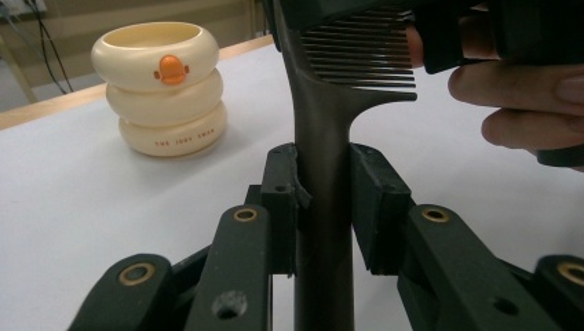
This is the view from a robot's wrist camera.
distance from camera to pixel (372, 111) (millimeters):
360
distance camera to pixel (266, 221) (millimeters):
70
pixel (521, 164) depth (from camera) (millimeters):
280
d(pixel (521, 164), pixel (524, 213)) (millimeters):
70
measured depth of pixel (524, 213) (millimeters):
232
viewer distance to pixel (115, 231) (millimeters):
216
camera range to pixel (160, 18) (millimeters):
1409
Euclidean pixel (160, 18)–pixel (372, 111) (millimeters):
1422
